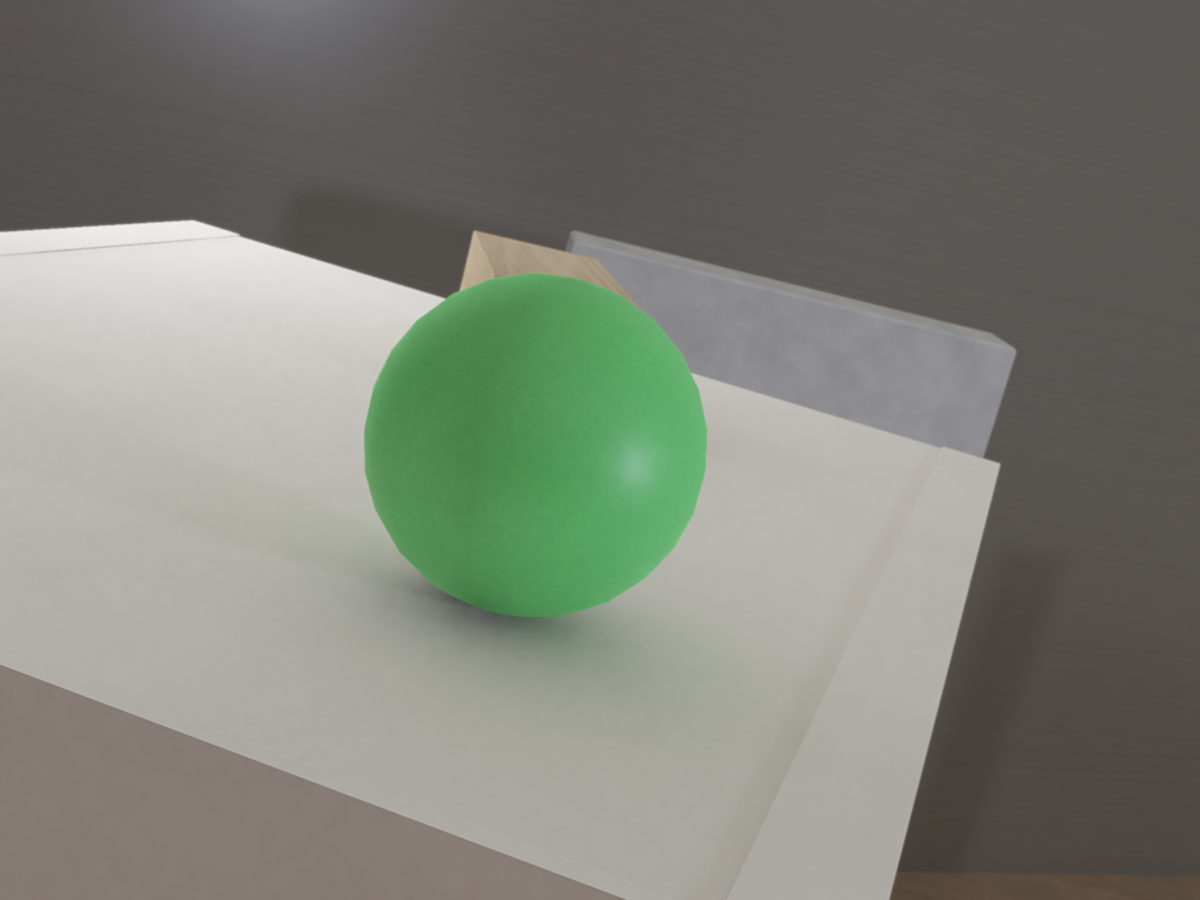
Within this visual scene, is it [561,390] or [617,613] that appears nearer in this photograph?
[561,390]

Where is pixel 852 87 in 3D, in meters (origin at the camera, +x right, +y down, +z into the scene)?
(0.504, -0.723, 3.357)

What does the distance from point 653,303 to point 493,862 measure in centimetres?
215.5

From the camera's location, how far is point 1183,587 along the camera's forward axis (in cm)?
416.4

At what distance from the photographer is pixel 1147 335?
152.08 inches

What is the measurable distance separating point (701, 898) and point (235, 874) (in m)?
0.050

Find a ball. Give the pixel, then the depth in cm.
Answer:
(535, 445), 21.4 cm

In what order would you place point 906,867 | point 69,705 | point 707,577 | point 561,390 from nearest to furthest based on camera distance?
point 69,705
point 561,390
point 707,577
point 906,867

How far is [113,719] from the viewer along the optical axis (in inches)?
7.13

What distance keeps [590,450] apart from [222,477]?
0.080 metres

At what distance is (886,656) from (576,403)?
78 mm

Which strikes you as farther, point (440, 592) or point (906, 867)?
point (906, 867)

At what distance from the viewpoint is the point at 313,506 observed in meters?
0.266

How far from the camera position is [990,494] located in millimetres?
406

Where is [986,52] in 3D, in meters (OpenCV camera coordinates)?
(0.793, -0.816, 3.455)

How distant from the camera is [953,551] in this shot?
0.341m

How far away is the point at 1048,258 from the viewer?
3682mm

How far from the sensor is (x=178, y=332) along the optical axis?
0.358 m
